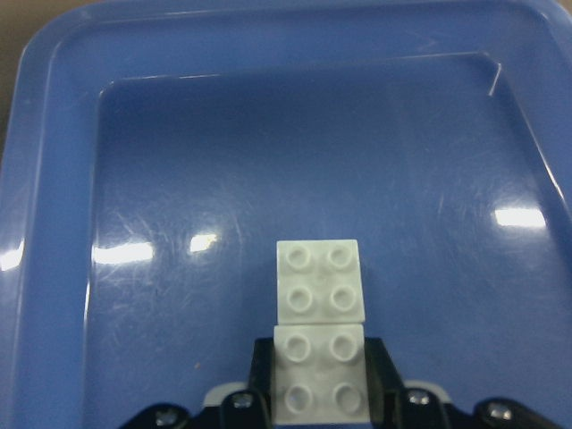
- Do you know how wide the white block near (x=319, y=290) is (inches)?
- 1.2 inches wide.
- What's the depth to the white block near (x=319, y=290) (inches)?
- That's 6.0 inches.
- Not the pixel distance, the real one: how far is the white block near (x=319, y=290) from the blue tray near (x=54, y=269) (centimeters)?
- Looks like 10.1 centimeters.
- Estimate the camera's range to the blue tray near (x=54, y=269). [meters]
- Looks like 0.158 meters.
